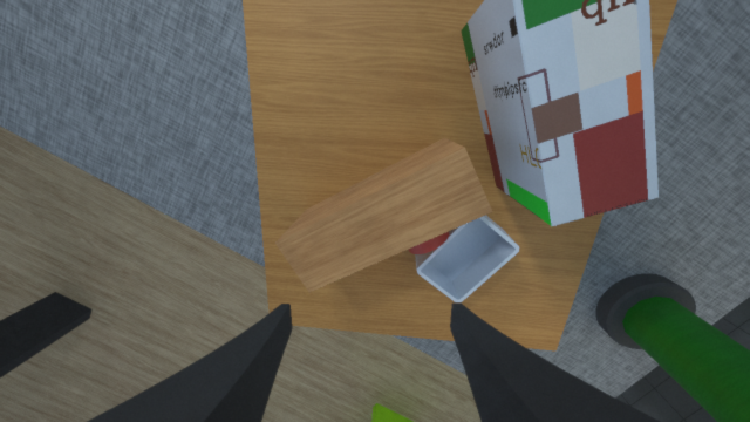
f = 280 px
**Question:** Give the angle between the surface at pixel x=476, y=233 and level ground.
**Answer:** 0°.

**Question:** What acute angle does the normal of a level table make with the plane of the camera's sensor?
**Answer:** 71°.

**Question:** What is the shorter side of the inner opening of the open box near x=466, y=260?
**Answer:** 5.4 centimetres.

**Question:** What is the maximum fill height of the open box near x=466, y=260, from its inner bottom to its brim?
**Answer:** 3.6 centimetres.

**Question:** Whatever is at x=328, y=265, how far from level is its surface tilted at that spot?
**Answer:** 0°.

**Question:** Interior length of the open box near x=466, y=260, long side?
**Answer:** 7.9 centimetres.

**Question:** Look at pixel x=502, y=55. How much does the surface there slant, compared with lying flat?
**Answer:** 90°.

